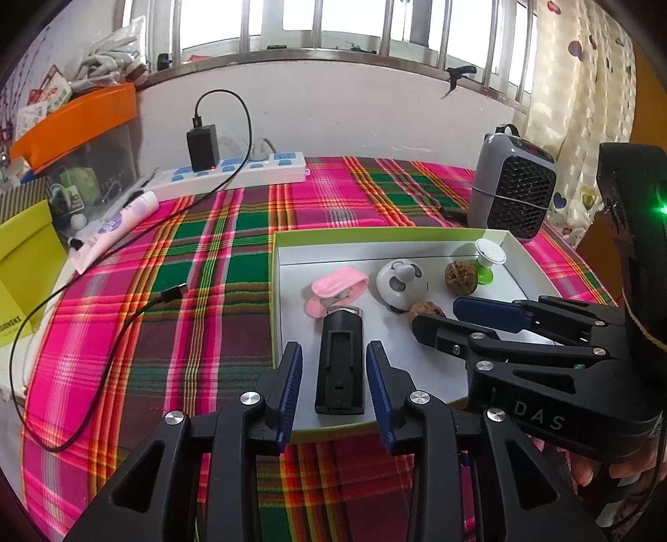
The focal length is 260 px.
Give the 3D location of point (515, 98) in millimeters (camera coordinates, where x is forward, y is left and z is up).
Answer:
(428, -498, 508)

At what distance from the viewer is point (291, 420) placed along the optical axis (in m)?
0.08

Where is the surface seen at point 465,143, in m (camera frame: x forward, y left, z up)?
(0.504, -0.327, 0.345)

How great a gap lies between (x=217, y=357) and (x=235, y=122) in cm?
45.4

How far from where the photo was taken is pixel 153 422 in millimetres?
113

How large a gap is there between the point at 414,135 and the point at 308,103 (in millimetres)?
241

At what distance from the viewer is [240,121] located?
40.4 cm

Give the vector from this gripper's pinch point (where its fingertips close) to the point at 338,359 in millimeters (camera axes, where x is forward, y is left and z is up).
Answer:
(4, -3, -6)

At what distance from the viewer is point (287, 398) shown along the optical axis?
0.08 meters

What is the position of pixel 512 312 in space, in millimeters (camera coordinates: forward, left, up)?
(131, -111, -18)

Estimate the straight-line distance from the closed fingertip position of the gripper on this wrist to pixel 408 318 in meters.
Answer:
0.06

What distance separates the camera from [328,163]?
1.338 ft

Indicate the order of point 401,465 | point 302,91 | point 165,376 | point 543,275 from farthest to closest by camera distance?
point 302,91 > point 543,275 > point 165,376 > point 401,465

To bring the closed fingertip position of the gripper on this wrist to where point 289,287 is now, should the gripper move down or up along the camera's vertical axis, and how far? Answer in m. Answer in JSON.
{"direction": "up", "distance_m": 0.031}

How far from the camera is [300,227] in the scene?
0.26 metres

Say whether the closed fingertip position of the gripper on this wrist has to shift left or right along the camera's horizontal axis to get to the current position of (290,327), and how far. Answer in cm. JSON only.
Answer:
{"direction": "left", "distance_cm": 2.9}

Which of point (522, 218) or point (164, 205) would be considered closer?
point (522, 218)

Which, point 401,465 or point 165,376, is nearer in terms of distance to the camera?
point 401,465

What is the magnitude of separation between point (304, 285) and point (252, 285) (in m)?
0.04

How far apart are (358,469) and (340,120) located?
541 mm

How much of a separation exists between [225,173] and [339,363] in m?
0.30

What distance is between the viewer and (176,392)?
131 millimetres

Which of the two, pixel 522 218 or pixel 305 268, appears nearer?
pixel 305 268

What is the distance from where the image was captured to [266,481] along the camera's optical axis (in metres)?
0.10

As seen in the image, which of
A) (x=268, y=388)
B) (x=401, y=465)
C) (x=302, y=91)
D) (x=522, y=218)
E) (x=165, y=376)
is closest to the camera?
(x=268, y=388)

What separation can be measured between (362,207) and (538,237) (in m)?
0.29

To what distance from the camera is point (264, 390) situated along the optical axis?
3.24 inches
